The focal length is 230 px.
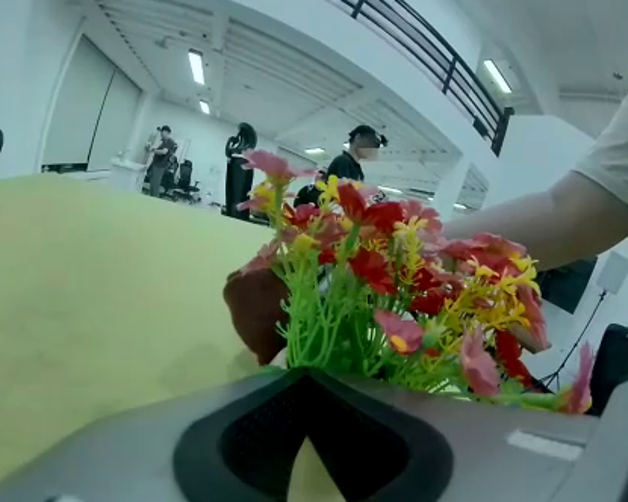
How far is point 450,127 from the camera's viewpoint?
2.51 m

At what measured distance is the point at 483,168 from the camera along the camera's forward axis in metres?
3.03

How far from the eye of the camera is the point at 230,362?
208 mm

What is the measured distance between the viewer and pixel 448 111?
7.844 feet

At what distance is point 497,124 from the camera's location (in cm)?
310.5

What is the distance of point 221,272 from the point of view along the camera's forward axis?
39.3cm

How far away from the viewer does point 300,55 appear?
2.30 metres

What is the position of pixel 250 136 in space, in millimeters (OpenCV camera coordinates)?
(-334, -611, 1120)

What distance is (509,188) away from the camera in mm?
2831

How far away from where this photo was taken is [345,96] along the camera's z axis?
9.722 feet
